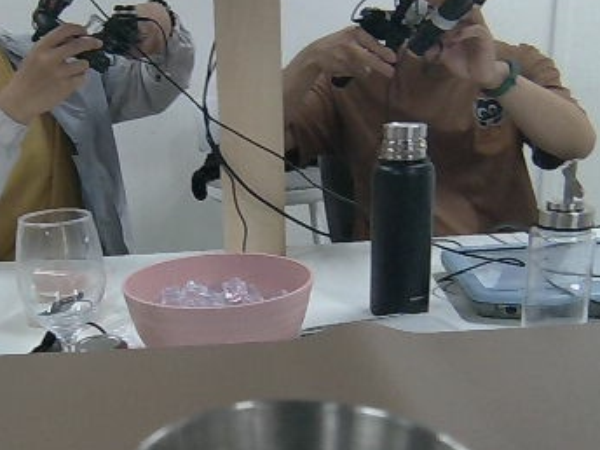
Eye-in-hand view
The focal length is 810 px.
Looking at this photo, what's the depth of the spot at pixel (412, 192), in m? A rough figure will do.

0.94 m

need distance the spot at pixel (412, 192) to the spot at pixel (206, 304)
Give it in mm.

272 mm

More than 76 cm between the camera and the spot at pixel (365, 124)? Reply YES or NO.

YES

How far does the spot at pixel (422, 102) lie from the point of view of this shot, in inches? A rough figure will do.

64 in

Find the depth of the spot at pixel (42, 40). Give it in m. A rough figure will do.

1.10 m

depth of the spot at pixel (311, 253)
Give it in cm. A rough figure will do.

128 cm

